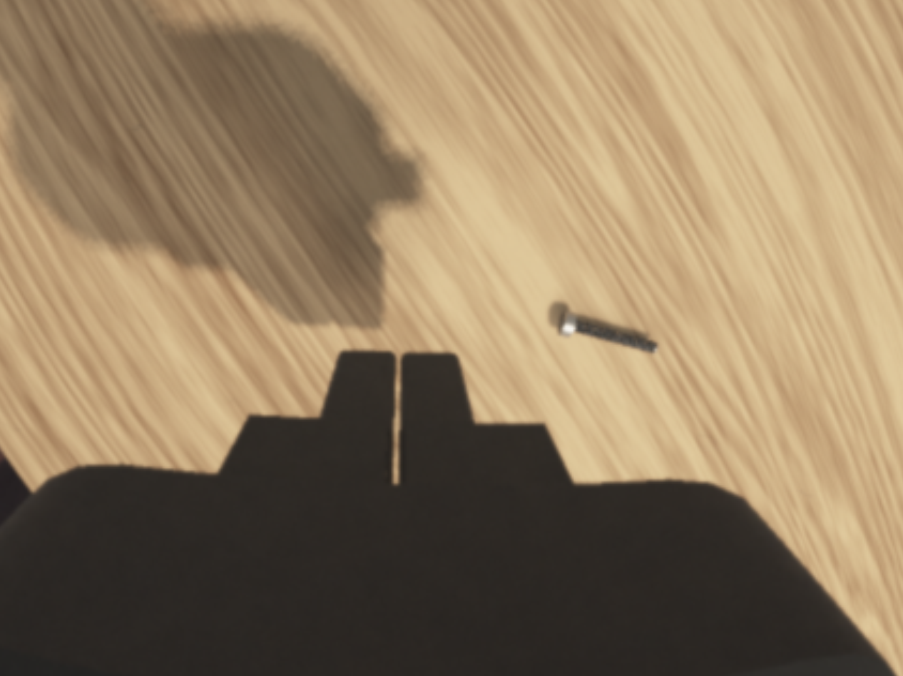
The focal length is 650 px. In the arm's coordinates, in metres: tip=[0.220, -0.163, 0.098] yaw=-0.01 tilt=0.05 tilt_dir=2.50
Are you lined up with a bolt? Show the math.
Bolt: pixel (598, 332)
Spot straight below the gripper: (405, 348)
Offset right in the picture ≈ 0.055 m
Offset up in the picture ≈ 0.008 m
Picture right, in the arm's axes = (cos(yaw), sin(yaw)) = (cos(-0.01), sin(-0.01)) = (1.000, -0.010)
Picture up, in the arm's axes = (-sin(yaw), cos(yaw)) = (0.010, 1.000)
Move = offset right · picture right + offset up · picture up = 0.055 · (1.000, -0.010) + 0.008 · (0.010, 1.000) = (0.055, 0.007) m
Target = tip + move = (0.220, -0.163) + (0.055, 0.007) = (0.275, -0.156) m
Length of the move = √(0.055² + 0.007²) = 0.055 m
Lined up (within 0.02 m)? 0.055 ≥ 0.02, so no
